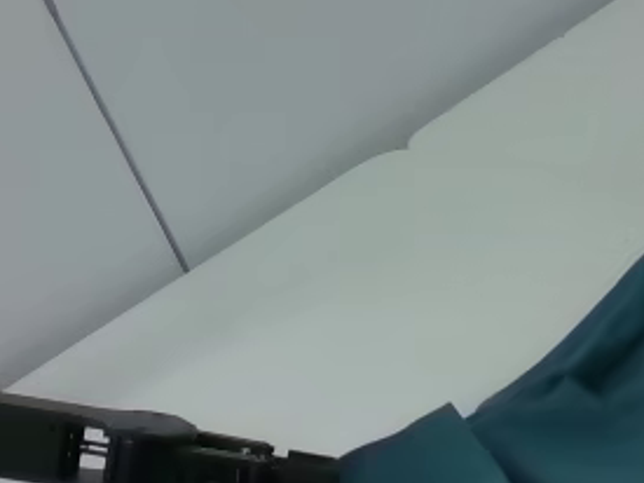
At what distance from the camera does the spot at (441, 385) appear? Tell me briefly.
=> Roughly 0.607 m.
Need the farther of the spot at (560, 214) and the spot at (211, 209) from the camera. Answer in a sentence.
=> The more distant is the spot at (211, 209).
Given the spot at (474, 118) and the spot at (359, 378), return the one farther from the camera. Answer in a sentence.
=> That's the spot at (474, 118).
distance the spot at (211, 209) and the spot at (474, 118)
Tell me briefly.
=> Roughly 0.174 m.
Quick sanity check: the spot at (305, 402) more than 0.5 m out from the camera? Return a boolean.
=> true
